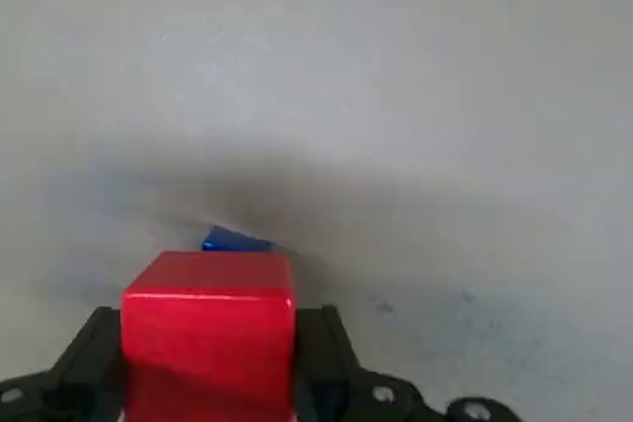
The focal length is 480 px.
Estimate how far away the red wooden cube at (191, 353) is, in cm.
12.1
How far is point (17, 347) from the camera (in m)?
0.249
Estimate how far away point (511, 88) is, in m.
0.229
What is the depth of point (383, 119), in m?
0.233
